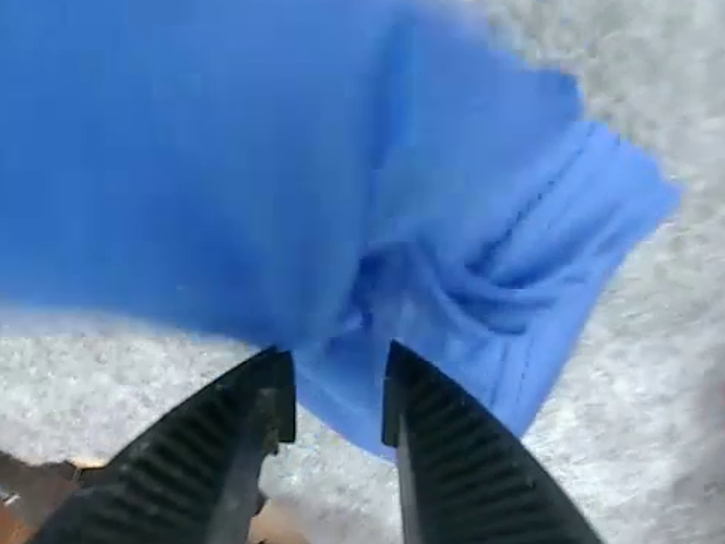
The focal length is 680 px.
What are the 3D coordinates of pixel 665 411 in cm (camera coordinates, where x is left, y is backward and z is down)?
(-8.1, -18.7, 3.8)

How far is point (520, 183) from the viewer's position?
0.448 feet

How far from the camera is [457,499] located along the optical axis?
94 millimetres

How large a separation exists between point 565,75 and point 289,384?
7.9 cm

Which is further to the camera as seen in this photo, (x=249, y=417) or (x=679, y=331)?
(x=679, y=331)

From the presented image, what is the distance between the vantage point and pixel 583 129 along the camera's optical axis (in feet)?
0.440

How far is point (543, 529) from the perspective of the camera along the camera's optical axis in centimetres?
8.7

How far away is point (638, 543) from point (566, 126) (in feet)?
0.511

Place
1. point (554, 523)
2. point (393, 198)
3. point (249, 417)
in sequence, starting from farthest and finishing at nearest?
1. point (393, 198)
2. point (249, 417)
3. point (554, 523)

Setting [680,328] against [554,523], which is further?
[680,328]

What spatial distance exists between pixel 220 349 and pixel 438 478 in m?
0.097

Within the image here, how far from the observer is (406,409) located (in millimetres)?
118

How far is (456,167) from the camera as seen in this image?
0.135m

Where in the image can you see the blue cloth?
[240, 156]

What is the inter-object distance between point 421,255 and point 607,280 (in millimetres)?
47

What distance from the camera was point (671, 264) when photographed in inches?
6.22

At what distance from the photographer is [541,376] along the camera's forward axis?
163mm

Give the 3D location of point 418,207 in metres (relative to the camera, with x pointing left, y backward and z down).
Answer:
(-0.011, -0.139, -0.013)
